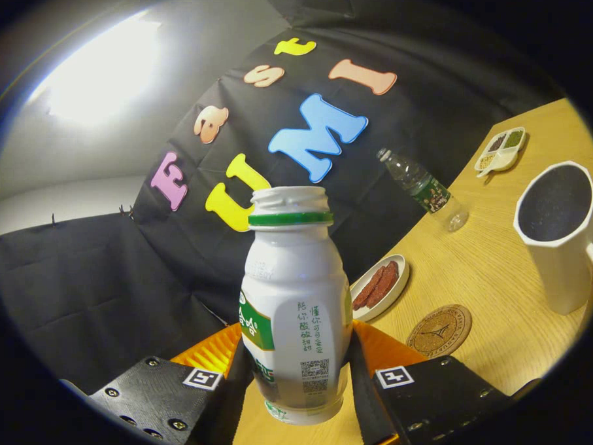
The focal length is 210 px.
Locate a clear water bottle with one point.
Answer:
(422, 188)

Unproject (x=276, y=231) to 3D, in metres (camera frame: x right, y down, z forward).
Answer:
(-0.009, 0.005, 0.090)

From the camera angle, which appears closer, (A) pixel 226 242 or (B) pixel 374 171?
(B) pixel 374 171

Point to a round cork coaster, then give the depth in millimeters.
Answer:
[439,330], 179 millimeters

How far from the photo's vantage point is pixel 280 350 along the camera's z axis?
81 mm

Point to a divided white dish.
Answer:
[501,149]

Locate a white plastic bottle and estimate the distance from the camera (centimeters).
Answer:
(295, 305), 8.2 centimeters

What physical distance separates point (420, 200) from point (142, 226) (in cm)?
136.5

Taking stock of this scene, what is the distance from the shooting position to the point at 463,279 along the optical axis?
0.739ft

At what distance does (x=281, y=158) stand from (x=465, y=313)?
83.3cm

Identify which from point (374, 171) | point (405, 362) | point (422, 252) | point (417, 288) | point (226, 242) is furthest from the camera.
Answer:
point (226, 242)

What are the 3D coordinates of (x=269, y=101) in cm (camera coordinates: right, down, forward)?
(-13.0, -65.4, 85.6)

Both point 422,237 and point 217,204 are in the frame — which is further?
point 217,204

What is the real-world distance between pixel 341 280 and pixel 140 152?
1831 mm

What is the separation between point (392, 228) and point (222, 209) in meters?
0.713

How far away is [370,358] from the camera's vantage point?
0.077 m

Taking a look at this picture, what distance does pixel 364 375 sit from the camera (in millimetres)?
67

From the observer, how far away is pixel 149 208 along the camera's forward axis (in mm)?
1077

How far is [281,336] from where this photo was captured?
8.1 centimetres

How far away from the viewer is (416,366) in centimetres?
5.7

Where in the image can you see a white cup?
(561, 230)

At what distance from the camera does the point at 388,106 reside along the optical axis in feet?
2.246

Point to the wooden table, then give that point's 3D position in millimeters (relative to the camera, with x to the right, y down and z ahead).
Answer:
[486, 266], at (254, 62, 197)
